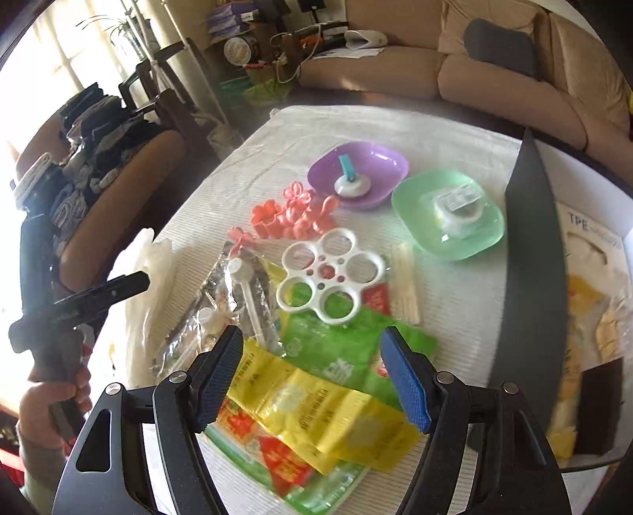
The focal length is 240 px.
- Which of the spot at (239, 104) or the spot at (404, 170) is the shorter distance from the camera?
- the spot at (404, 170)
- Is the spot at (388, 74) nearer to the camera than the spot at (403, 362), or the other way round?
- the spot at (403, 362)
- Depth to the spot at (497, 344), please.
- 17.7 centimetres
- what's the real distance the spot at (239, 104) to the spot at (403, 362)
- 150.7 centimetres
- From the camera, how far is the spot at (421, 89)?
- 64.5 centimetres
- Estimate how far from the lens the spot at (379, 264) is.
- 23.9 centimetres
